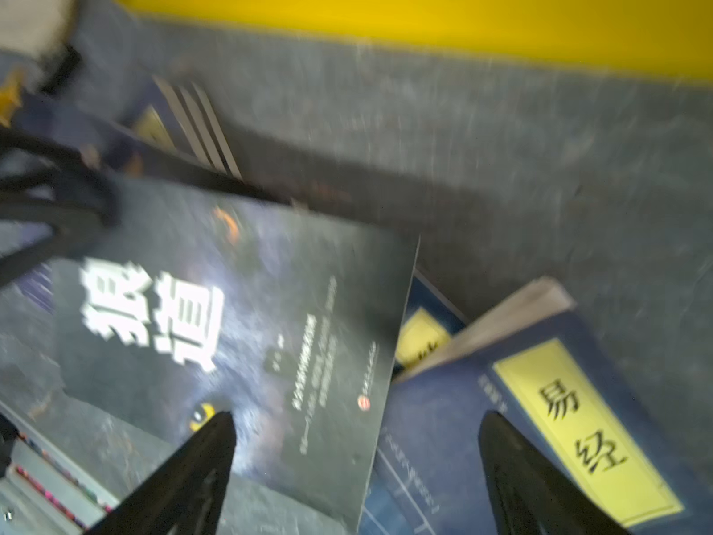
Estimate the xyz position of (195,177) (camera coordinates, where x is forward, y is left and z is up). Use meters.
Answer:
(0.181, 0.098, 0.052)

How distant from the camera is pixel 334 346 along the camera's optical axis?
6.01 inches

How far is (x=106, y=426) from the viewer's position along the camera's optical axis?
0.270 m

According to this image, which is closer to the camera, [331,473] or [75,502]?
[331,473]

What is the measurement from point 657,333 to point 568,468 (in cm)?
9.3

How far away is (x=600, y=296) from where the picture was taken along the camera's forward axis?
18.0 cm

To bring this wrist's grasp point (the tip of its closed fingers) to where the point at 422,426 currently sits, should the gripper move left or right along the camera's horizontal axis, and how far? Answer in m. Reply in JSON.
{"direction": "right", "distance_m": 0.037}

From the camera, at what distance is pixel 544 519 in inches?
2.71

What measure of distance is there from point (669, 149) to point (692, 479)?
0.517 ft

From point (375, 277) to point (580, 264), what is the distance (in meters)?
0.131

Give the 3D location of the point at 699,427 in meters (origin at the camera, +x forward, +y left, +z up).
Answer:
(0.169, -0.191, -0.083)

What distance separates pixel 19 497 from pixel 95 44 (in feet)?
1.347

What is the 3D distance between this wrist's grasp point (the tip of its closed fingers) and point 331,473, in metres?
0.081

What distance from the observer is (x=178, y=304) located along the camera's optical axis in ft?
0.570

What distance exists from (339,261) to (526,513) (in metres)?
0.107

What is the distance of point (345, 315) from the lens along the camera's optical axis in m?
0.150

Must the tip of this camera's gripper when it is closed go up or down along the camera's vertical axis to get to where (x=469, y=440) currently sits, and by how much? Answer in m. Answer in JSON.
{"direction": "down", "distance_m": 0.036}

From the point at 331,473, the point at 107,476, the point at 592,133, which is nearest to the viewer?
the point at 331,473

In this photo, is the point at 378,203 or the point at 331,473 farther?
the point at 378,203

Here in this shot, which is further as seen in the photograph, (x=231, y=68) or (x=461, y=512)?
(x=231, y=68)

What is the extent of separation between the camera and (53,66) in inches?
10.32

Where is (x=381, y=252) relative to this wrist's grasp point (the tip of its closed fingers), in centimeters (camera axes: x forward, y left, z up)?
(4.8, -1.4, 5.5)

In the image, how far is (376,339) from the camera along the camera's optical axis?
147 mm

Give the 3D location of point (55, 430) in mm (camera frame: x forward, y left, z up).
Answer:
(286, 285, -144)

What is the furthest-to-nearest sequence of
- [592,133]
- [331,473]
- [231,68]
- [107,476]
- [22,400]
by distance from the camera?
[22,400] > [107,476] > [231,68] > [592,133] > [331,473]

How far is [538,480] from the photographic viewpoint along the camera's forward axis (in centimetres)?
7.0
